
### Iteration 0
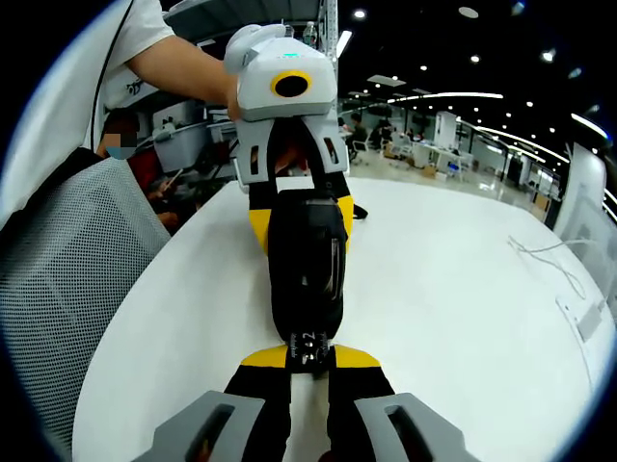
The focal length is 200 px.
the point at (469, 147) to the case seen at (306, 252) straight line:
604.8 cm.
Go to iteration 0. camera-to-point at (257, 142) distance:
15.3 cm.

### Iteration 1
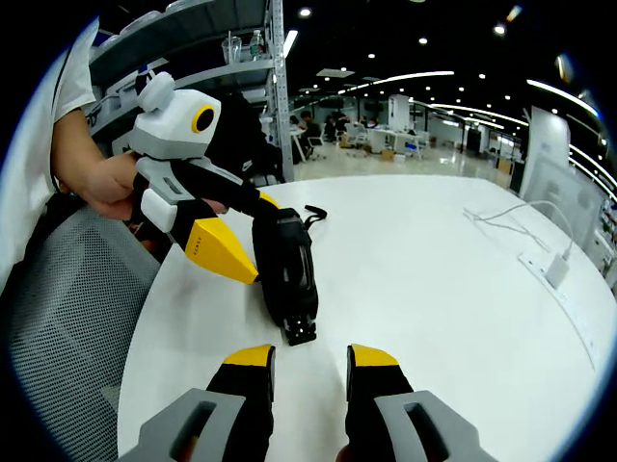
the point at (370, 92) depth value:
435.1 cm.

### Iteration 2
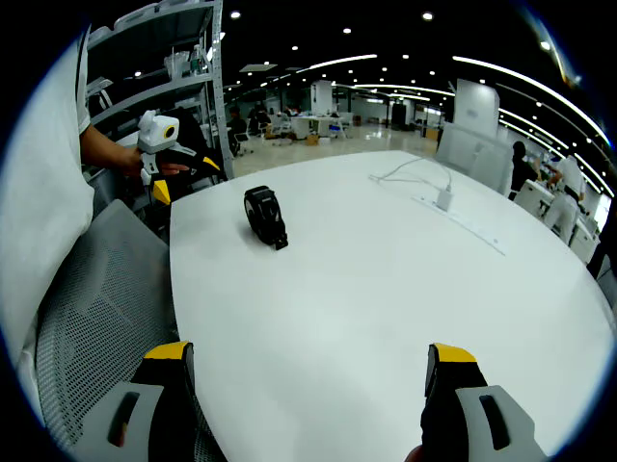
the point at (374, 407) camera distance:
14.2 cm.
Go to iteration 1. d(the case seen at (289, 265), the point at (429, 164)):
435.5 cm.
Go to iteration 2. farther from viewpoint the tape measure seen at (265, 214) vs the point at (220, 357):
The tape measure seen at (265, 214).
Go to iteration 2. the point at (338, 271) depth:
28.3 cm.
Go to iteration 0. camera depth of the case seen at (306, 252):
11.5 cm.
